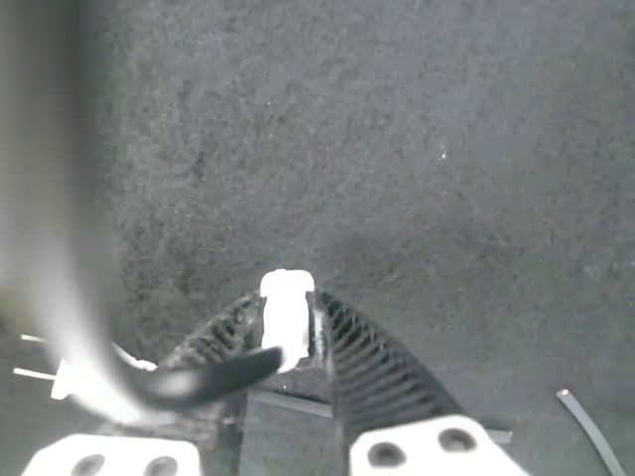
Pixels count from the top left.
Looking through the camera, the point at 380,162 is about 15.2 centimetres away.
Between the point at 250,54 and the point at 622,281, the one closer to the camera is the point at 250,54.
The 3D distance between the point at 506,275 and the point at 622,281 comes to 4.4 centimetres.
